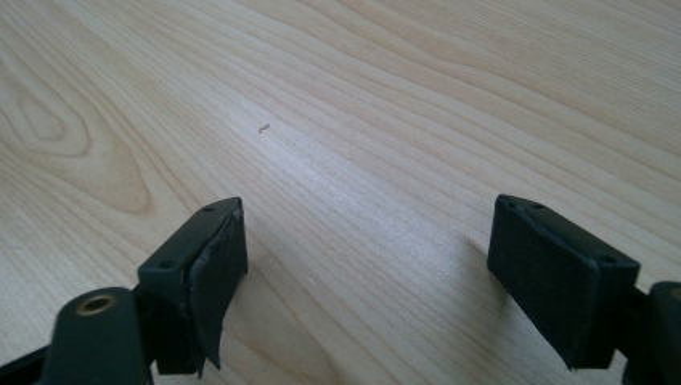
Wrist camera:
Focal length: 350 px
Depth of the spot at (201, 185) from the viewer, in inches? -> 4.8 inches
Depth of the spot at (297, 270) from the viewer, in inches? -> 4.2 inches
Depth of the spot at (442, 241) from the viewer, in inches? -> 4.4 inches
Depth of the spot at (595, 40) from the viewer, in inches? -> 6.2 inches
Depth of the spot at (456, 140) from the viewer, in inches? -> 5.1 inches
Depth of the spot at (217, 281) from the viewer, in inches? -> 2.9 inches
